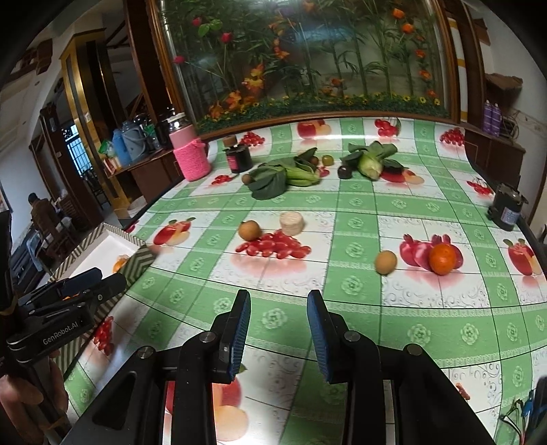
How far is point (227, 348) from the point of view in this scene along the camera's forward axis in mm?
73

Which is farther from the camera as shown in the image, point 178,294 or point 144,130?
point 144,130

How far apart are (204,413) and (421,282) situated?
0.216 metres

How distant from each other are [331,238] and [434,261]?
127 mm

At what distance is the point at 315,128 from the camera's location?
488mm

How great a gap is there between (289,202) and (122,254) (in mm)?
320

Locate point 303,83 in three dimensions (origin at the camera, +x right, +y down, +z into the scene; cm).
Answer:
(16.7, -95.8, 98.8)

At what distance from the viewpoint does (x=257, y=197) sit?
0.363m

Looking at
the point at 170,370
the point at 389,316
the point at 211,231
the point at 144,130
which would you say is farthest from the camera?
the point at 144,130

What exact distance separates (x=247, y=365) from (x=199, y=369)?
0.116m

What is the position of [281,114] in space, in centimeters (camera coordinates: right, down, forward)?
(4.1, -79.6, 112.4)

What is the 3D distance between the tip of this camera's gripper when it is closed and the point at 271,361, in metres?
0.068

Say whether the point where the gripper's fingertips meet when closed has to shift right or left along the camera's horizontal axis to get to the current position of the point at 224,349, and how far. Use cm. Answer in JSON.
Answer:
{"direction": "left", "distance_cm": 2.0}

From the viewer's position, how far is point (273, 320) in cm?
18.8

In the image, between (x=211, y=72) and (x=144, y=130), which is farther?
(x=144, y=130)

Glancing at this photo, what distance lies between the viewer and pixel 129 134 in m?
1.157

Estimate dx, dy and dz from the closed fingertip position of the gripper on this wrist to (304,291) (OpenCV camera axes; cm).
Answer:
(2.8, 1.1, 7.6)

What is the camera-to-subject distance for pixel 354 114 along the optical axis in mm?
956

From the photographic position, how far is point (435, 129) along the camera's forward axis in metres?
0.355

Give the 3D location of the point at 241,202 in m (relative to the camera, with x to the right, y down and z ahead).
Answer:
(-0.059, -0.073, 0.365)

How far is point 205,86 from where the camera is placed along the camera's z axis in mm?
1084

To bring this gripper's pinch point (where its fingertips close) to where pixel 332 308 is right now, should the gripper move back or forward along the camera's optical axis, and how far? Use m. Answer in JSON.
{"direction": "forward", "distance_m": 0.055}

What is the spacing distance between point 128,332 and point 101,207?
4329mm

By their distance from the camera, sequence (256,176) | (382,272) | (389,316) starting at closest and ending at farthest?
(389,316), (382,272), (256,176)

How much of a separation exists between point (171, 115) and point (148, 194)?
2.277 feet

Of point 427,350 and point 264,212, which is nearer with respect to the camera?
point 427,350

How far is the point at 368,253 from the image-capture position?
0.222 metres
